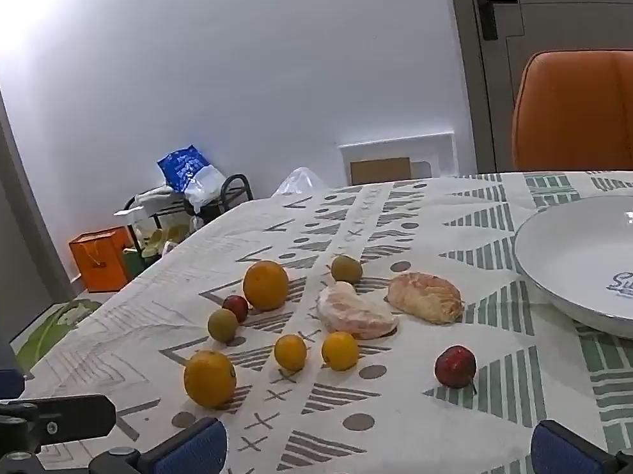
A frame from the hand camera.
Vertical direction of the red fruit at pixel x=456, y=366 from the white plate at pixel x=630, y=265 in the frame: down
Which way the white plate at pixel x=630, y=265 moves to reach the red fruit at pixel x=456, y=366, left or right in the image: left.
